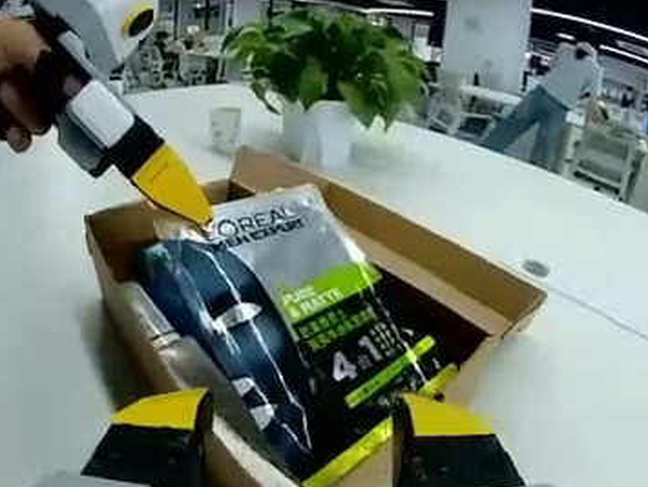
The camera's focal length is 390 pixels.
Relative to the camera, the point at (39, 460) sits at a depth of 0.17 meters.
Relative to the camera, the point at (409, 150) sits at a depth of 0.90 meters.
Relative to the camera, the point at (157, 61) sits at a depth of 5.37 meters.
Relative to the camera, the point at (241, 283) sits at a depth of 0.20 meters.
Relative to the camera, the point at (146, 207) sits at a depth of 0.33 meters.
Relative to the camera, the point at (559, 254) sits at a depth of 0.50 meters.
